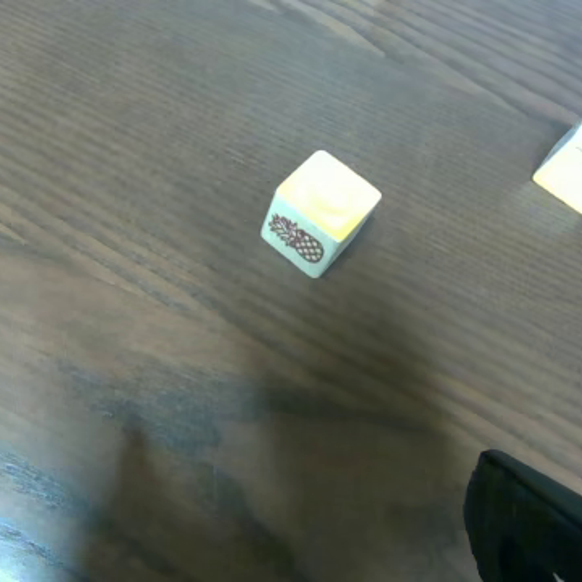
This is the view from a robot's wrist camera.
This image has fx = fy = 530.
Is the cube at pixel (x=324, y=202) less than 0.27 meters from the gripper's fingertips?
yes

